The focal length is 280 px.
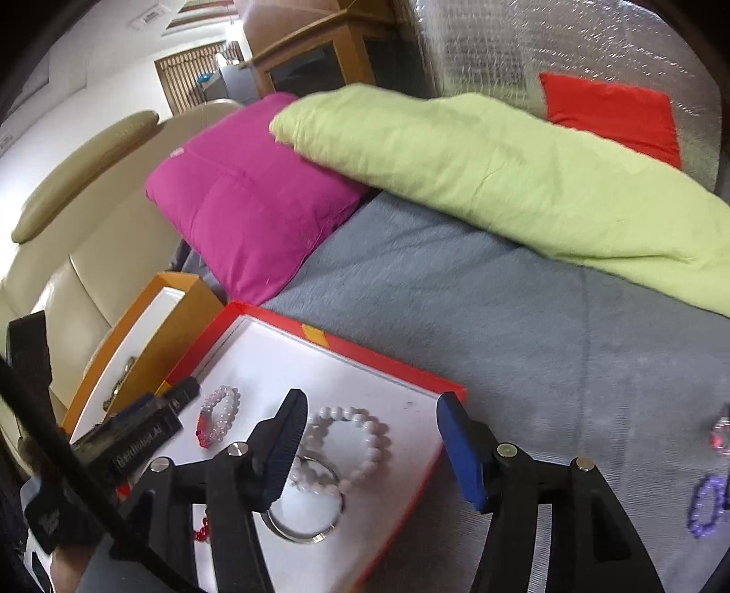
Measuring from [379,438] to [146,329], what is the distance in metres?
0.407

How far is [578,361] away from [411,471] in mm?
154

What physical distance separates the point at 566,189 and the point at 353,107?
0.858 ft

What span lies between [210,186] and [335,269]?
0.231 metres

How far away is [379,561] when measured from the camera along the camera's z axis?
0.405 feet

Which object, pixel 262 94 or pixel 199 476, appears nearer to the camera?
pixel 199 476

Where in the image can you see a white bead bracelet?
(351, 449)

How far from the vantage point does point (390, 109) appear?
262 millimetres

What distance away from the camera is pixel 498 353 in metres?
0.203

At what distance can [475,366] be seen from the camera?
7.93 inches

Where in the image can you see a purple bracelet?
(707, 507)

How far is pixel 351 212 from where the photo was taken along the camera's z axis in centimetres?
38.1

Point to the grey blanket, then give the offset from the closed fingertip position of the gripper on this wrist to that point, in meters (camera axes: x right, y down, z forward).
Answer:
(502, 319), offset (0.112, -0.038, 0.092)

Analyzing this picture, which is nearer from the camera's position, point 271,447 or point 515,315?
point 271,447

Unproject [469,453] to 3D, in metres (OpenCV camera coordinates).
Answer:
(0.032, 0.042, 0.078)

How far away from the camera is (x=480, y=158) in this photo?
0.764 ft

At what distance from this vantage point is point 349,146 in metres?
0.272

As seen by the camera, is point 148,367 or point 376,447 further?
point 148,367

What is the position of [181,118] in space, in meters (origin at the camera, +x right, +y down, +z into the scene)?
(-0.546, -0.590, 0.511)

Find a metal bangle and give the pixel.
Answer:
(304,516)

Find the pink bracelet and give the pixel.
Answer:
(219, 415)

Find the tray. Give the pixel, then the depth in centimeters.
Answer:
[388,361], 17.9 centimeters

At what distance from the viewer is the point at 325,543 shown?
133 mm
